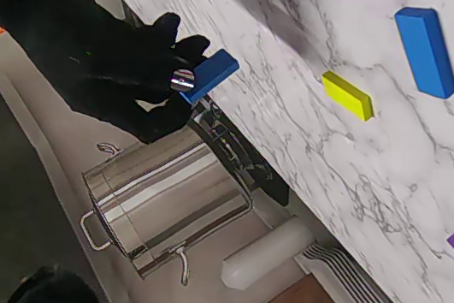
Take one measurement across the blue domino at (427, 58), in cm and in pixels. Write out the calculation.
Real size ≈ 4.5 cm
Edge pixels: (414, 7), (438, 97)
Size in pixels = √((438 − 414)² + (97 − 7)²) = 93 px
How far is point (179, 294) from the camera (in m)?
0.763
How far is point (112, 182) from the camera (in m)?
0.894
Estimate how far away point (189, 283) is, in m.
0.769
